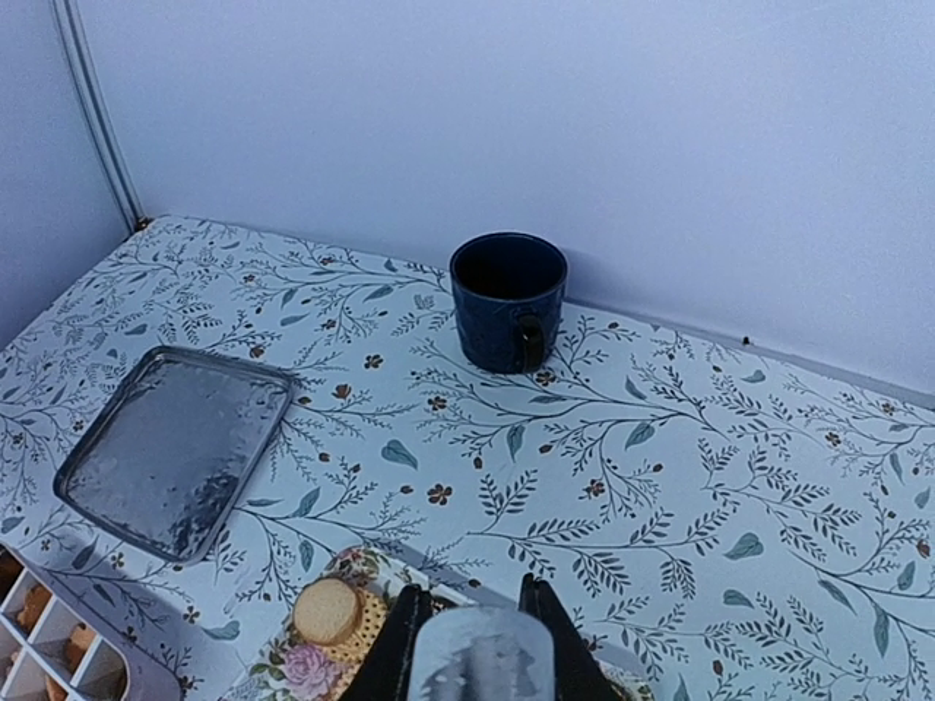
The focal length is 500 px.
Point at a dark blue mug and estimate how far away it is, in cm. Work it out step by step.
Location: (507, 276)
Opposite edges: (509, 232), (509, 373)
Size in the image = 373 - 232 = 141 px
Actual size ≈ 11.4 cm
Depth = focal length · actual size / size in the image = 500 · 11.4 / 141 = 40.4 cm
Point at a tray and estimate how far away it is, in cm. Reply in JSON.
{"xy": [177, 441], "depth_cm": 36.1}
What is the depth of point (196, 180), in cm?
59.2
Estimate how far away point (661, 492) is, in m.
0.32
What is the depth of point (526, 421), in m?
0.37
